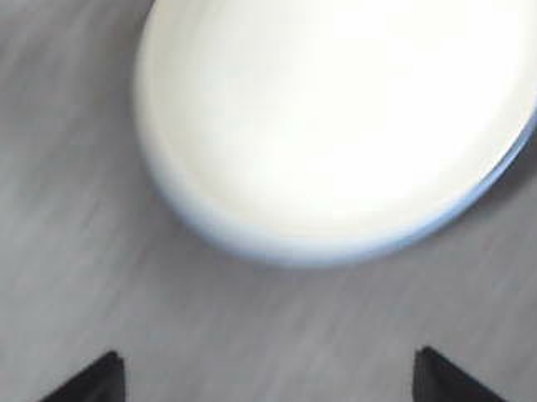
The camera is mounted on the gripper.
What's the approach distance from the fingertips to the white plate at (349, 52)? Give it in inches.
10.4 inches.
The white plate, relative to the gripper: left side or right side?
Right.
